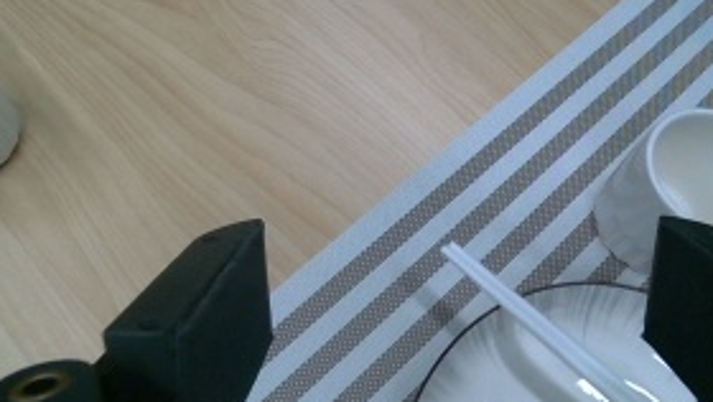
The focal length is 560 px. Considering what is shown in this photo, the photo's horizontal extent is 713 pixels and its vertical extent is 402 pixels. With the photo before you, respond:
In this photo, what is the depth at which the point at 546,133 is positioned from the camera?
0.32m

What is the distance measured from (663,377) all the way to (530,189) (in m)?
0.12

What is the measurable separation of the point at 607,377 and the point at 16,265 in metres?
0.28

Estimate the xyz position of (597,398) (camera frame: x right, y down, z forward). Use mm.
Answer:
(114, 93, 249)

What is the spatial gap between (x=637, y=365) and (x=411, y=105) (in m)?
0.18

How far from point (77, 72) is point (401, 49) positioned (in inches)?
7.34

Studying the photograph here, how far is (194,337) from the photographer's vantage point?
0.232 ft

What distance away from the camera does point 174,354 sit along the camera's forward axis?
0.220ft

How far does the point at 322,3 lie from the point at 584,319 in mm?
242

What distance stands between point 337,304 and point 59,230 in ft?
0.48

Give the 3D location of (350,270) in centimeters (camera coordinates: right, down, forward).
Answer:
(-0.3, 3.6, 28.5)

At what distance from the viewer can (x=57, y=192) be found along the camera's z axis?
0.995ft

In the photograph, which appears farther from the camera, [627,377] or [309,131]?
[309,131]

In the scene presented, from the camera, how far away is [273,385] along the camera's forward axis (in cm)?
26.4

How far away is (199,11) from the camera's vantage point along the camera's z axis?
0.35 m

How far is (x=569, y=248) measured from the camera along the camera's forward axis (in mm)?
287

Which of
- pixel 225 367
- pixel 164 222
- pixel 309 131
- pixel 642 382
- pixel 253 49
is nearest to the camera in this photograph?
pixel 225 367

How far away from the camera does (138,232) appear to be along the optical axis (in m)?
0.29

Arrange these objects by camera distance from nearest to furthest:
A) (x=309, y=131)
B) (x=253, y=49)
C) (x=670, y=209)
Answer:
(x=670, y=209)
(x=309, y=131)
(x=253, y=49)

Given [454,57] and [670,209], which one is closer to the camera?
[670,209]

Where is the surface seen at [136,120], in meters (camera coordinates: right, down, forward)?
(-0.121, -0.044, 0.320)

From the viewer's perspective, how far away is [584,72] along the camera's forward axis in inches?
13.03

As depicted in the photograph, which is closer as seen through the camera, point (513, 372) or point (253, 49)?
point (513, 372)
